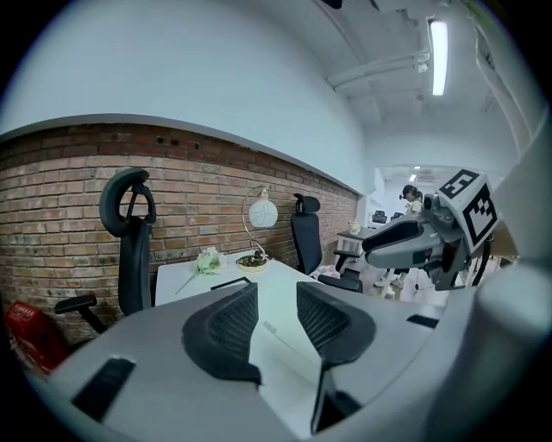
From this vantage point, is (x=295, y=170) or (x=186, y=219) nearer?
(x=186, y=219)

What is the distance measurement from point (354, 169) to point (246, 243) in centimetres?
199.1

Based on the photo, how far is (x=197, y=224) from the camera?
2.095 feet

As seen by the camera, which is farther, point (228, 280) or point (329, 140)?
point (329, 140)

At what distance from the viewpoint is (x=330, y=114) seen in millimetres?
1192

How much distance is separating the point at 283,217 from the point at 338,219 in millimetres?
1225

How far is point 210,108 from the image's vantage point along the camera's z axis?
461 millimetres

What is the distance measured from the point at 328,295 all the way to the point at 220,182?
76.0 cm

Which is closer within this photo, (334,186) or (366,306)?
(366,306)

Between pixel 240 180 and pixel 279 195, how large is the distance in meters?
0.352

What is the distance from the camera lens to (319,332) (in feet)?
0.244

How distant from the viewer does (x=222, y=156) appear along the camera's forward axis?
67.3 cm

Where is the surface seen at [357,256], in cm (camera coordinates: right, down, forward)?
(72.8, 33.1, 104.2)

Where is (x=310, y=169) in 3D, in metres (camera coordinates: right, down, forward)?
(0.305, -0.466, 1.128)

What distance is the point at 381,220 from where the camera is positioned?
11.282 ft

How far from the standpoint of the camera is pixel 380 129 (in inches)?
79.70

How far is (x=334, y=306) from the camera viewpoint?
2.60 inches

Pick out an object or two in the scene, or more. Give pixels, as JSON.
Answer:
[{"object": "folder", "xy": [284, 356]}]
